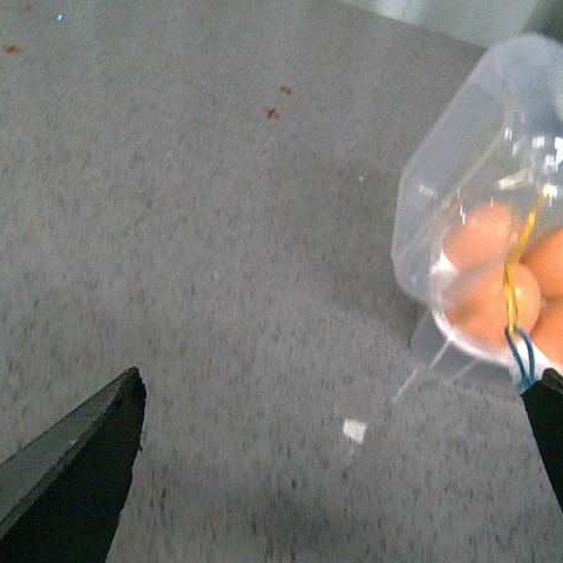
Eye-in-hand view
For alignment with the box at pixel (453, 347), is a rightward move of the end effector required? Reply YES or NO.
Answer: YES
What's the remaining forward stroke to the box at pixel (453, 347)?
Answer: around 0.097m
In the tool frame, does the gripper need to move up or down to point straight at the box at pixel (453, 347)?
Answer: down
